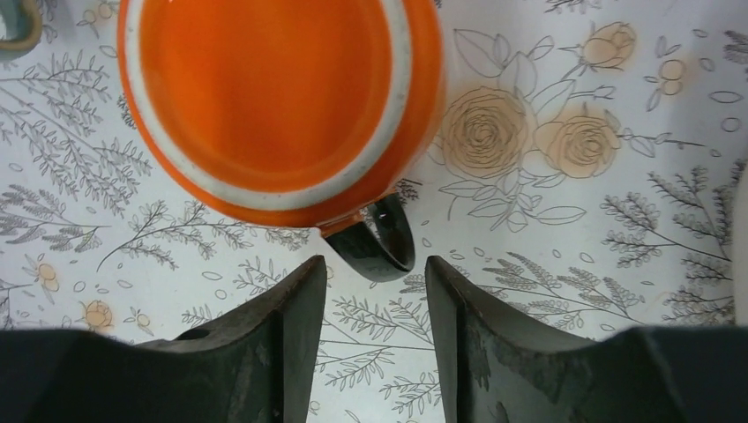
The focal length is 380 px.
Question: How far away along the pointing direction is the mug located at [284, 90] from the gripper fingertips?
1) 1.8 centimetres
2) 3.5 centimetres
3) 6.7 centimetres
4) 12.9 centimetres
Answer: 1

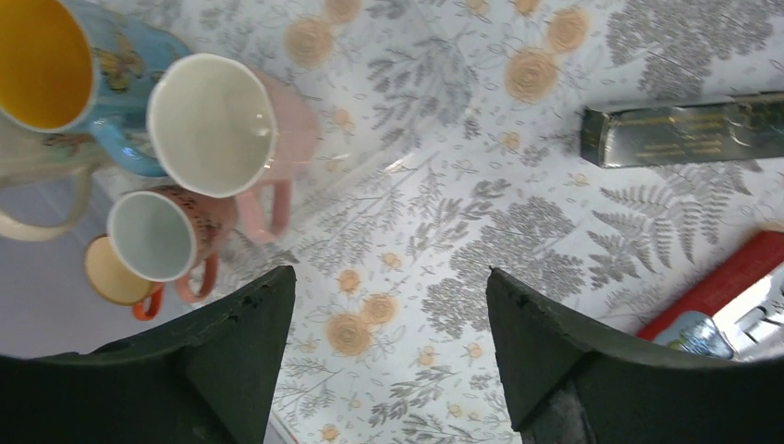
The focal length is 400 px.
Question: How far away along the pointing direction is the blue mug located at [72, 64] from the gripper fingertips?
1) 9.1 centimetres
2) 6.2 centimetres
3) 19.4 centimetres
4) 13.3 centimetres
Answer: 3

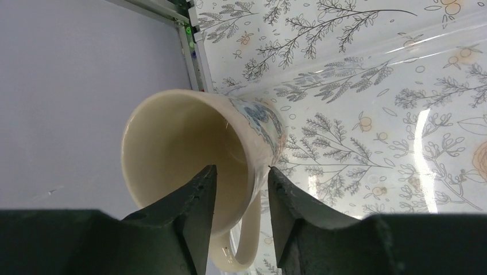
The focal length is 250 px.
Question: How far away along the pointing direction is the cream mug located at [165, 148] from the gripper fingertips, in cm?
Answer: 2.2 centimetres.

